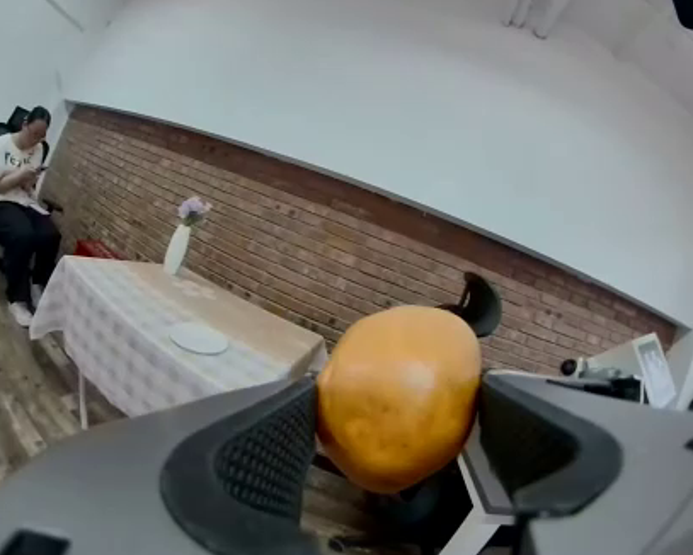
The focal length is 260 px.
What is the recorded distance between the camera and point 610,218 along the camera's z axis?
872mm

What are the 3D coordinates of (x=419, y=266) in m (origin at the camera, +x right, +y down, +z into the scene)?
(0.346, -0.050, 1.188)

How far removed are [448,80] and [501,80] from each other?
0.301 m

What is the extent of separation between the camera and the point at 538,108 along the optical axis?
0.932m

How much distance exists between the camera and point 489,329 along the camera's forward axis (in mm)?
616

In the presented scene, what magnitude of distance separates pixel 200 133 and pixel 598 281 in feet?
7.965

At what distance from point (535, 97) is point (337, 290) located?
4.820 feet

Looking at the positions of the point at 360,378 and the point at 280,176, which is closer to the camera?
the point at 360,378

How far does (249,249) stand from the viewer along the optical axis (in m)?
1.342

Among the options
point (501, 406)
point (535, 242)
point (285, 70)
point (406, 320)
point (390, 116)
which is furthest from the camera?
point (285, 70)

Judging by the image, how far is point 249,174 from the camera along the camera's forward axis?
135.0 cm

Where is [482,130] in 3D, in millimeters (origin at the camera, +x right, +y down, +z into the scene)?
(631, -711, 998)

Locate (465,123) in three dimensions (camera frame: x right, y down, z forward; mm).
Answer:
(548, -744, 1012)

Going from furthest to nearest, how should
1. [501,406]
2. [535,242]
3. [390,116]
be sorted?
[390,116], [535,242], [501,406]

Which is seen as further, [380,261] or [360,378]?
[380,261]

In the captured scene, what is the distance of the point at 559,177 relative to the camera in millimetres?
927

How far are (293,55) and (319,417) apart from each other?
171.0cm

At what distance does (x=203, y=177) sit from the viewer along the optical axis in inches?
55.57

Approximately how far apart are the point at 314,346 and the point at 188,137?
1.530m

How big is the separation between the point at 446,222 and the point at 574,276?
2.544 feet

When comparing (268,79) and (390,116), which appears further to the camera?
(268,79)

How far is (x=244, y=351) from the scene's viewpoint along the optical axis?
73.0cm

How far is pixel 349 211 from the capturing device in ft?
4.089
